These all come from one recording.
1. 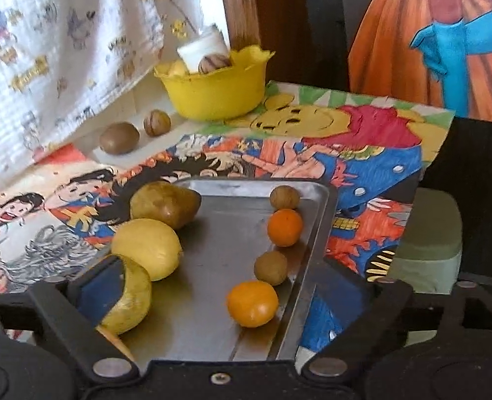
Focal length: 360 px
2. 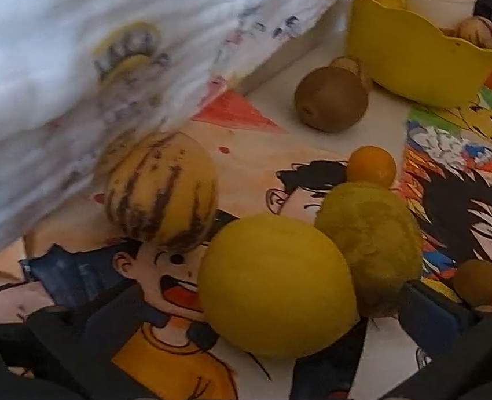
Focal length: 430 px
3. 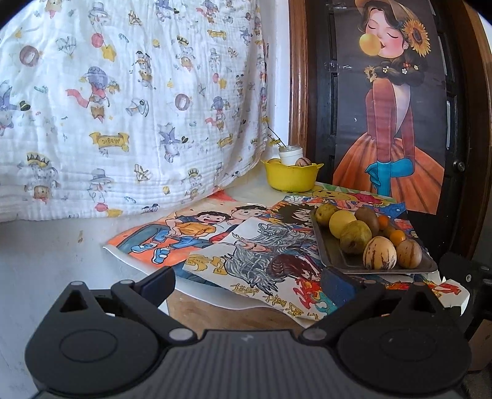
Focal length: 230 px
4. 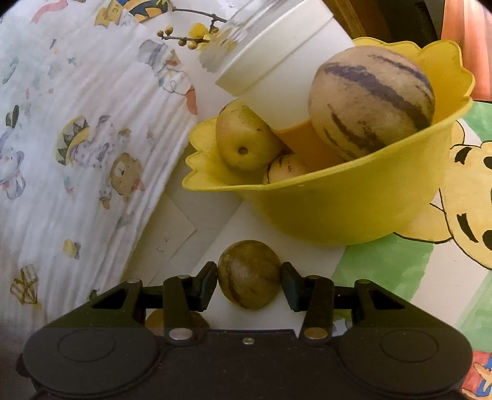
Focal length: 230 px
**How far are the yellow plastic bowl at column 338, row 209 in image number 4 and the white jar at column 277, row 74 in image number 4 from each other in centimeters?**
6.7 centimeters.

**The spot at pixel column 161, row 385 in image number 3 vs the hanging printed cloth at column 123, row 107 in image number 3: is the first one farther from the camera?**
No.

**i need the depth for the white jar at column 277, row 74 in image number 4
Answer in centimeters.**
9.0 centimeters.

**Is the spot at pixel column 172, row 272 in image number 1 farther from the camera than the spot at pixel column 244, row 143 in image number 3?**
No.

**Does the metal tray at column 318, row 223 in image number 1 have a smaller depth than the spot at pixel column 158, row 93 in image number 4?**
No.

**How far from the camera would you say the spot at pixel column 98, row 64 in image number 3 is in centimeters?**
22.8 centimeters.

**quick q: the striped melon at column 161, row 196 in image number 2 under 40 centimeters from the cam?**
Yes.

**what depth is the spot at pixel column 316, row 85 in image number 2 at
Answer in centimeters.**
32.0 centimeters.

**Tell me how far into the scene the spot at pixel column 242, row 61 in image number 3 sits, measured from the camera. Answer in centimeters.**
52.2 centimeters.

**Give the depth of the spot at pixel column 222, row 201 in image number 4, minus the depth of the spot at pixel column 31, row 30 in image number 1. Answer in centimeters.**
-17.9 centimeters.

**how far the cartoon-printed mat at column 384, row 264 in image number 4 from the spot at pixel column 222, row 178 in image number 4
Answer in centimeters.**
12.3 centimeters.

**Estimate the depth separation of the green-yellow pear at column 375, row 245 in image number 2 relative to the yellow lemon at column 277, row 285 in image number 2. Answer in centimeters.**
2.7 centimeters.

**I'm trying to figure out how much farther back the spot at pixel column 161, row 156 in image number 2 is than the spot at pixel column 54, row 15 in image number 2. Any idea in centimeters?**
7.8 centimeters.

